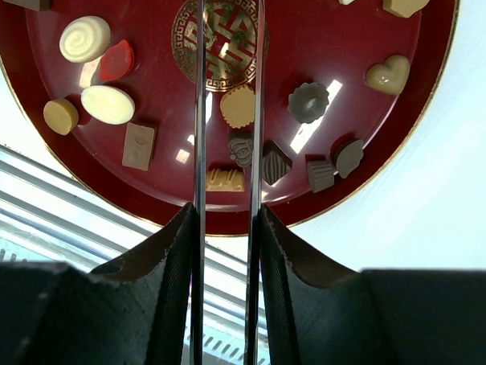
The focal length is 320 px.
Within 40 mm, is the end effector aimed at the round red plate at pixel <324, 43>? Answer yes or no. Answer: No.
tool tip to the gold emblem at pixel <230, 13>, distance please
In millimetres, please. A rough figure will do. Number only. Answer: 145
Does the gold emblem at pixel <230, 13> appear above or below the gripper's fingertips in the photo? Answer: Above.
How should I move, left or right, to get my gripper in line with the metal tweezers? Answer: left
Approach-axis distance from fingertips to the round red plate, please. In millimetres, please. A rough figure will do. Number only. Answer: 132
